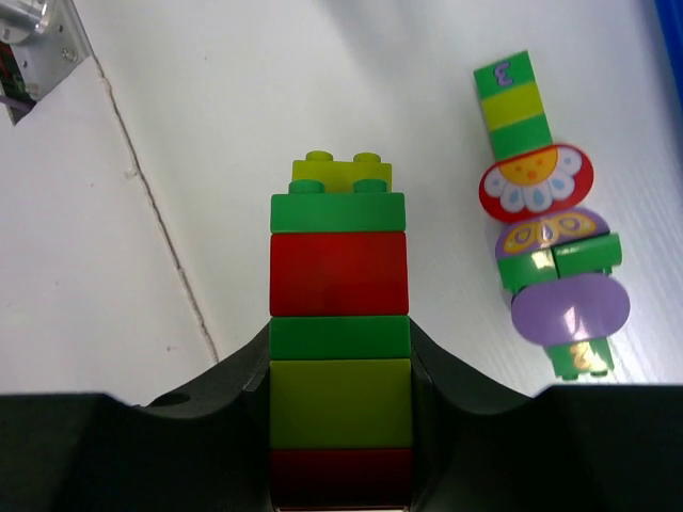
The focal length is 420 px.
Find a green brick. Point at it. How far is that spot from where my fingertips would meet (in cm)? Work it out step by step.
Where the fingertips would meet: pixel (341, 322), depth: about 14.9 cm
Green brick: pixel (328, 404), depth: about 9.1 cm
Ahead = object depth - fingertip depth = 9.1 - 14.9 = -5.8 cm
Right of the fingertips: about -0.2 cm
Down from the fingertips: about 1.0 cm
Straight-line distance = sqrt(ahead^2 + right^2 + down^2) = sqrt((-5.8)^2 + (-0.2)^2 + 1.0^2) = 5.9 cm
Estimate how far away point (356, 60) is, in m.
0.31
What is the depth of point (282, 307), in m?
0.09
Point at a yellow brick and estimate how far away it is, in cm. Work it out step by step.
Location: (518, 104)
Opposite edges: (506, 91), (517, 120)
Size in pixels = sqrt((517 - 506)^2 + (120 - 91)^2) = 31 px
True size: about 1.8 cm
Distance = focal length * true size / size in pixels = 420 * 1.8 / 31 = 24.4 cm
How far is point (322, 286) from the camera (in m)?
0.10
